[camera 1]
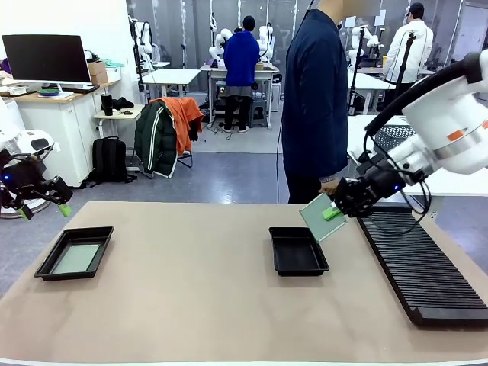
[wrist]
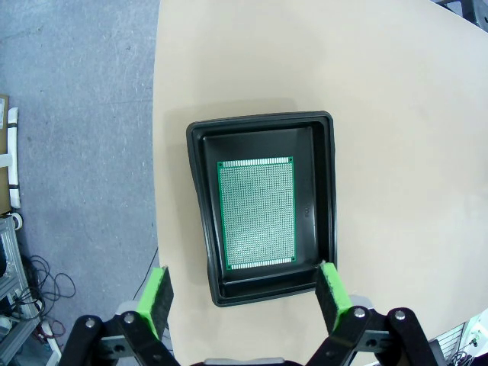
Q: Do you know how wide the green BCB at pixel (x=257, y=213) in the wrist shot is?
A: 7.8 cm
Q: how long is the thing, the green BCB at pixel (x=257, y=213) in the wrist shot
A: 11.8 cm
